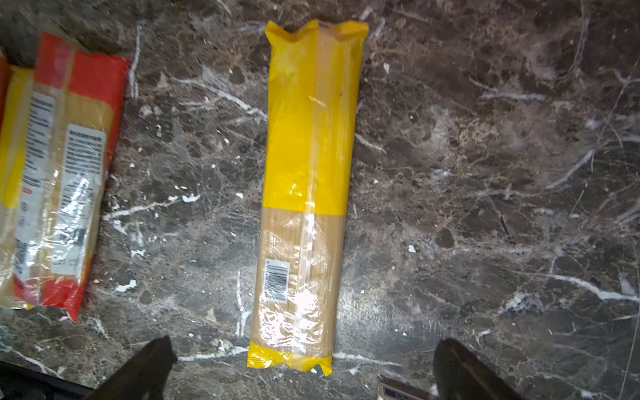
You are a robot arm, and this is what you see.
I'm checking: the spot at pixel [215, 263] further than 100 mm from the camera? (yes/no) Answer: Yes
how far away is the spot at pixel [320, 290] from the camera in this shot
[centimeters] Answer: Around 26 cm
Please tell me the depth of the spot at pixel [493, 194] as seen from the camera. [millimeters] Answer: Around 254 mm
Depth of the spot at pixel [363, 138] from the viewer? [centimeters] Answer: Around 26 cm
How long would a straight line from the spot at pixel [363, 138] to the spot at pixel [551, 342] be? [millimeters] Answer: Around 237 mm
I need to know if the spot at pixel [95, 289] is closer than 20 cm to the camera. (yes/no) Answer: No
